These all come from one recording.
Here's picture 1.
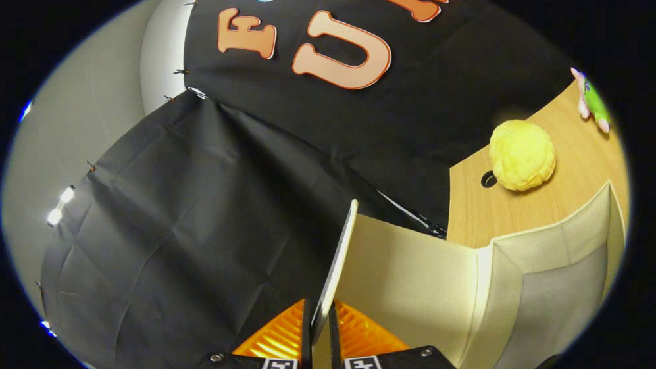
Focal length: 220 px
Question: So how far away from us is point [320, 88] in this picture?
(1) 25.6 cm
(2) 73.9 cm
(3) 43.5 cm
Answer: (2)

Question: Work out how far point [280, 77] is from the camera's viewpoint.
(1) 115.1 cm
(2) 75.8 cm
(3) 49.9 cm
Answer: (2)

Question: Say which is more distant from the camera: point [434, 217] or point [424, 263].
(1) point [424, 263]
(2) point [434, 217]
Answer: (2)

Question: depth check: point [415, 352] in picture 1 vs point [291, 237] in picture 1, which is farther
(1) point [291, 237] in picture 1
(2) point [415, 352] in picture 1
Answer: (1)

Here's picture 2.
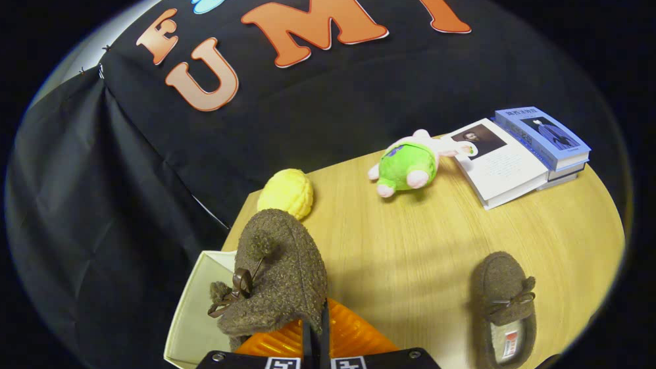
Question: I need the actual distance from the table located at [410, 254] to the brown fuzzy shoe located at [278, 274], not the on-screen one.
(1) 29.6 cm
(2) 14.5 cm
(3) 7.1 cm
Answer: (1)

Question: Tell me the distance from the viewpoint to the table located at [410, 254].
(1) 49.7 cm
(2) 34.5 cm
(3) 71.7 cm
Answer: (2)

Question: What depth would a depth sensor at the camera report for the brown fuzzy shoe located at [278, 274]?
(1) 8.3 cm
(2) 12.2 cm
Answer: (2)

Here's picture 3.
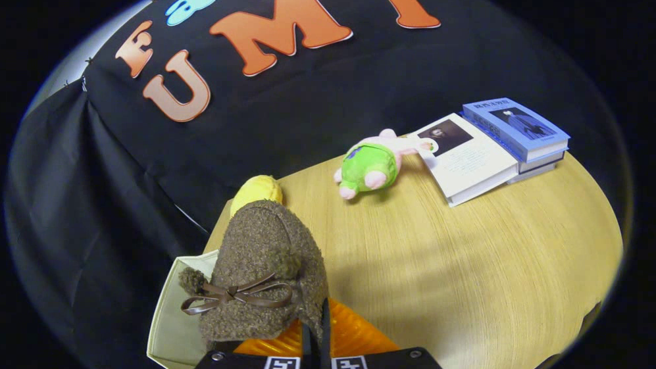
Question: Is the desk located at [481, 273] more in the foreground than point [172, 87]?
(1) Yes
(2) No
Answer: (1)

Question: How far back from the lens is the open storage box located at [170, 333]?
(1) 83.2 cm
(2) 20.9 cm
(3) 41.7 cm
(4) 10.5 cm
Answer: (2)

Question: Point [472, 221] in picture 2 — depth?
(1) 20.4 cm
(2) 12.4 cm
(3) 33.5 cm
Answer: (3)

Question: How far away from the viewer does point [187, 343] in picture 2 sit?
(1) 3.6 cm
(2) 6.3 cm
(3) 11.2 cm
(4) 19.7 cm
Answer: (4)

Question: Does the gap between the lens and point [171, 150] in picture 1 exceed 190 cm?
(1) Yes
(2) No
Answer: (2)

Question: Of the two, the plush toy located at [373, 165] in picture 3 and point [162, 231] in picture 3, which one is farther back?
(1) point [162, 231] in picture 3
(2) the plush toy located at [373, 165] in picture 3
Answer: (1)

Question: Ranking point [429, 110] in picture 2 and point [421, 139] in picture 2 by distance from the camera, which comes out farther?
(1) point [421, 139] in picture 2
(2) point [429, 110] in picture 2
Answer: (2)

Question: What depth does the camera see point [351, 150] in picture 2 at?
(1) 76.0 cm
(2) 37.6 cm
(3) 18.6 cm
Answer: (1)

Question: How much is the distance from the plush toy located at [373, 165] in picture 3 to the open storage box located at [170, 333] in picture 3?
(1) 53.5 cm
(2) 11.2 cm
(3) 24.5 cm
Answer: (1)

